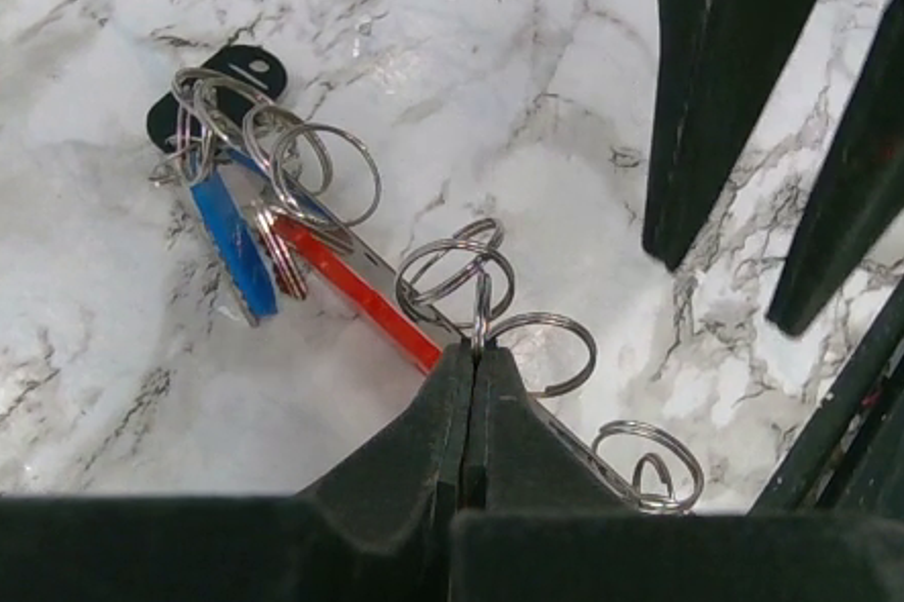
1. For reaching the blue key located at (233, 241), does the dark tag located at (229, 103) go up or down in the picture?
down
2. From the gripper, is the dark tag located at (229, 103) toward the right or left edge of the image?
left
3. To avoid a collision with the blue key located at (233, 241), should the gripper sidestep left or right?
right
